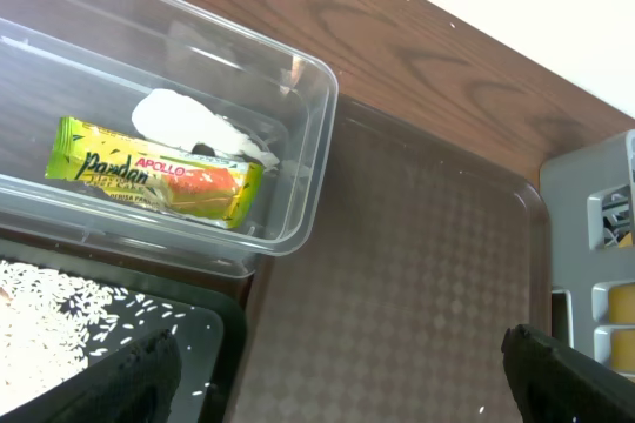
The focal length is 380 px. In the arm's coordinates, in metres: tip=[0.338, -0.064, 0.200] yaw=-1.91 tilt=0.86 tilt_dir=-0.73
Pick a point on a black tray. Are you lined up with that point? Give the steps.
Black tray: at (214, 341)
Going straight down, the gripper lands at: (221, 339)
Offset right in the image ≈ -0.005 m
Offset up in the image ≈ -0.002 m
Image right, in the arm's axes = (cos(yaw), sin(yaw)) = (cos(-1.91), sin(-1.91)) = (-0.333, -0.943)
Image up, in the arm's axes = (-sin(yaw), cos(yaw)) = (0.943, -0.333)
Move = offset right × image right + offset up × image up = -0.005 × (-0.333, -0.943) + (-0.002) × (0.943, -0.333) = (0.000, 0.005) m
New position = tip + move = (0.338, -0.064) + (0.000, 0.005) = (0.338, -0.059) m
Distance to move = √(0.000² + 0.005²) = 0.005 m
Lined up (within 0.02 m)? 0.005 < 0.02, so yes
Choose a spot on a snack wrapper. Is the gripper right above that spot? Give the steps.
Snack wrapper: at (153, 174)
Going straight down, the gripper lands at: (221, 339)
Offset right in the image ≈ -0.061 m
Offset up in the image ≈ 0.110 m
Image right, in the arm's axes = (cos(yaw), sin(yaw)) = (cos(-1.91), sin(-1.91)) = (-0.333, -0.943)
Image up, in the arm's axes = (-sin(yaw), cos(yaw)) = (0.943, -0.333)
Move = offset right × image right + offset up × image up = -0.061 × (-0.333, -0.943) + 0.110 × (0.943, -0.333) = (0.124, 0.021) m
New position = tip + move = (0.338, -0.064) + (0.124, 0.021) = (0.462, -0.043) m
Distance to move = √(0.124² + 0.021²) = 0.126 m
Lined up (within 0.02 m)? 0.126 ≥ 0.02, so no
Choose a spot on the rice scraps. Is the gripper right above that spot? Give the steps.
Rice scraps: at (31, 323)
Going straight down, the gripper lands at: (221, 339)
Offset right in the image ≈ -0.115 m
Offset up in the image ≈ 0.007 m
Image right, in the arm's axes = (cos(yaw), sin(yaw)) = (cos(-1.91), sin(-1.91)) = (-0.333, -0.943)
Image up, in the arm's axes = (-sin(yaw), cos(yaw)) = (0.943, -0.333)
Move = offset right × image right + offset up × image up = -0.115 × (-0.333, -0.943) + 0.007 × (0.943, -0.333) = (0.045, 0.106) m
New position = tip + move = (0.338, -0.064) + (0.045, 0.106) = (0.383, 0.042) m
Distance to move = √(0.045² + 0.106²) = 0.115 m
Lined up (within 0.02 m)? 0.115 ≥ 0.02, so no
